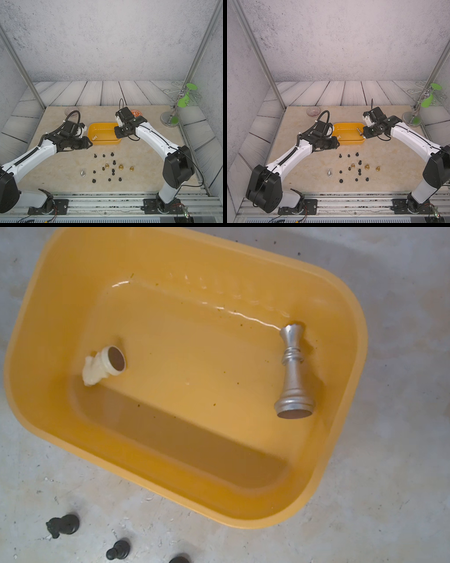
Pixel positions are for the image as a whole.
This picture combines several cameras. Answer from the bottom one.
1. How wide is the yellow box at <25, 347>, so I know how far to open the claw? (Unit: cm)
The yellow box at <25, 347> is approximately 16.9 centimetres in width.
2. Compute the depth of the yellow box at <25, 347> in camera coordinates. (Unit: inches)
The depth of the yellow box at <25, 347> is 9.1 inches.
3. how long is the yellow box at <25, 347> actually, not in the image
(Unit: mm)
The real-world length of the yellow box at <25, 347> comes to approximately 244 millimetres.
